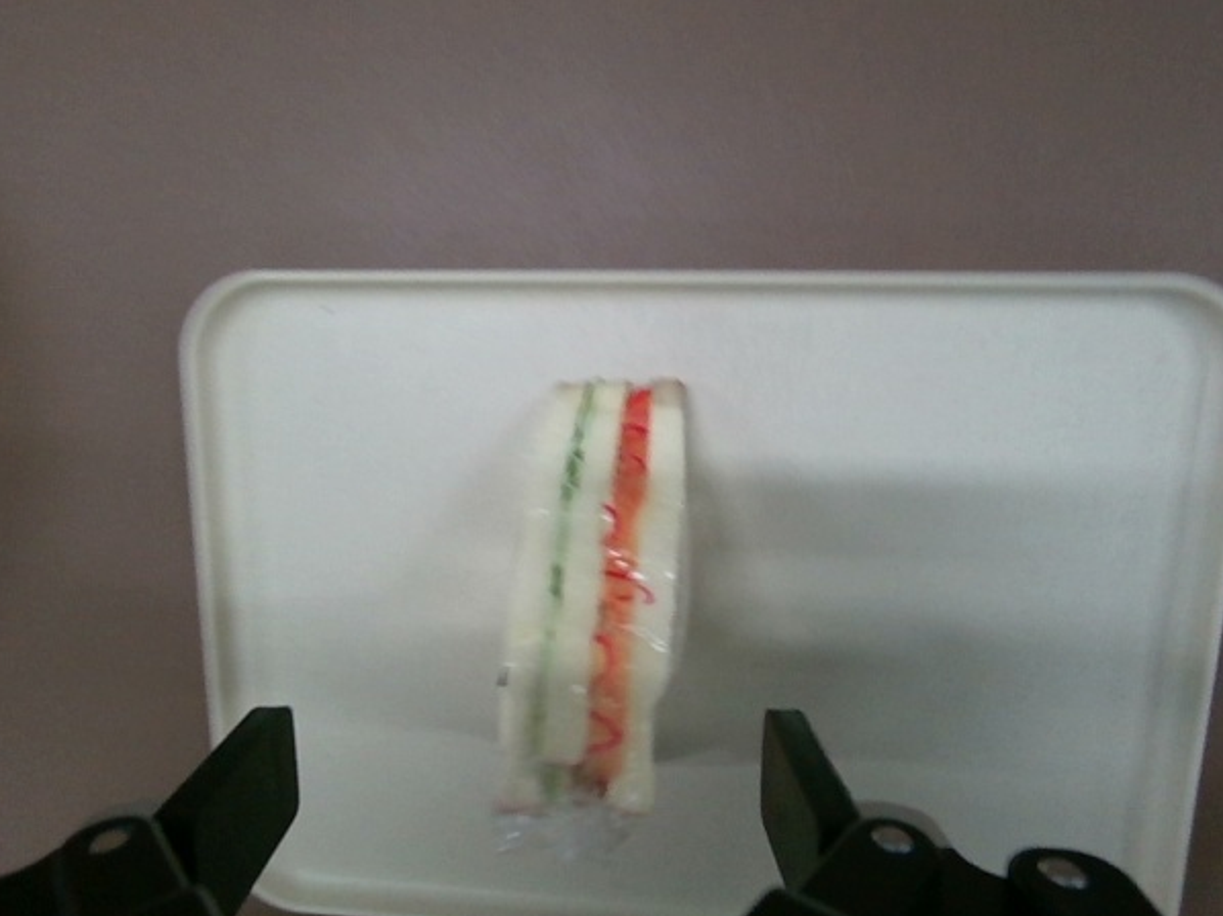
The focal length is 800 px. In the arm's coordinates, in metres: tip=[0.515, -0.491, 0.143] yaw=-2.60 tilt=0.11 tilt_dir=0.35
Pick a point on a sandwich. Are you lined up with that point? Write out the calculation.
Sandwich: at (602, 591)
Going straight down, the gripper lands at: (578, 611)
Gap right in the image ≈ 0.006 m
Gap up in the image ≈ 0.004 m
Image right, in the arm's axes = (cos(yaw), sin(yaw)) = (cos(-2.60), sin(-2.60)) = (-0.857, -0.516)
Image up, in the arm's axes = (-sin(yaw), cos(yaw)) = (0.516, -0.857)
Move = gap right × image right + gap up × image up = 0.006 × (-0.857, -0.516) + 0.004 × (0.516, -0.857) = (-0.003, -0.007) m
Goal = tip + move = (0.515, -0.491) + (-0.003, -0.007) = (0.512, -0.498) m
Length of the move = √((-0.003)² + (-0.007)²) = 0.008 m
Lined up (within 0.02 m)? 0.008 < 0.02, so yes
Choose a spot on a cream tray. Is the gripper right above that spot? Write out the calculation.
Cream tray: at (960, 579)
Going straight down, the gripper lands at: (578, 611)
Gap right in the image ≈ 0.131 m
Gap up in the image ≈ -0.009 m (measured in the arm's xy plane; from this camera angle, the point appears above the landing spot)
Image right, in the arm's axes = (cos(yaw), sin(yaw)) = (cos(-2.60), sin(-2.60)) = (-0.857, -0.516)
Image up, in the arm's axes = (-sin(yaw), cos(yaw)) = (0.516, -0.857)
Move = gap right × image right + gap up × image up = 0.131 × (-0.857, -0.516) + (-0.009) × (0.516, -0.857) = (-0.117, -0.060) m
Goal = tip + move = (0.515, -0.491) + (-0.117, -0.060) = (0.398, -0.551) m
Length of the move = √((-0.117)² + (-0.060)²) = 0.131 m
Lined up (within 0.02 m)? 0.131 ≥ 0.02, so no
